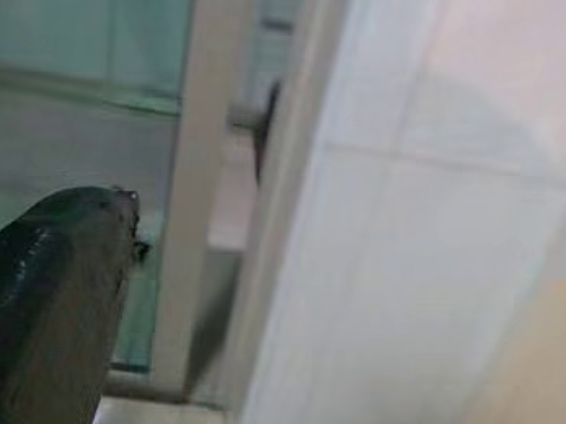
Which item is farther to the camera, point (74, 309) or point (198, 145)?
point (198, 145)

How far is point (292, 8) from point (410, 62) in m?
0.185

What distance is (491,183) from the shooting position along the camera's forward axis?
0.537 m

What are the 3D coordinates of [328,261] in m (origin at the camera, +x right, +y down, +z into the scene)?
(0.042, 0.044, 0.600)

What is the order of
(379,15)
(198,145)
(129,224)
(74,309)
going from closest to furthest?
(74,309), (129,224), (379,15), (198,145)

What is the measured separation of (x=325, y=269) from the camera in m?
0.607

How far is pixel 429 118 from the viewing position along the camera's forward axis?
506 millimetres

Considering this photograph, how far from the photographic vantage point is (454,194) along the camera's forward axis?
1.786 ft

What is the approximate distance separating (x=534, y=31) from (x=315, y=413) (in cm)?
46.4

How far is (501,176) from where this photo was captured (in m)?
0.533

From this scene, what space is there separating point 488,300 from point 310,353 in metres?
0.186

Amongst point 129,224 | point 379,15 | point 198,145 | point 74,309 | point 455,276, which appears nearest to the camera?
point 74,309

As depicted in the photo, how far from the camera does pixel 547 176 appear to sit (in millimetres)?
532

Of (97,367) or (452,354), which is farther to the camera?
(452,354)

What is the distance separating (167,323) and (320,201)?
372 mm

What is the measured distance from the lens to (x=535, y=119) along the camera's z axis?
504 mm

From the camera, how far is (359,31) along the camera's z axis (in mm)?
475

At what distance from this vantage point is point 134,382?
91.4 centimetres

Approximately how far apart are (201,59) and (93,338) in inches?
24.61

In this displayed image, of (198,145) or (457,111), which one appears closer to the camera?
(457,111)

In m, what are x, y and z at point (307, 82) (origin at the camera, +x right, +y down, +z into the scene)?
(0.021, -0.108, 0.539)

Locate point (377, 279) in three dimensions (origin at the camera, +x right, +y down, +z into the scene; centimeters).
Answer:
(8.7, 6.1, 60.3)
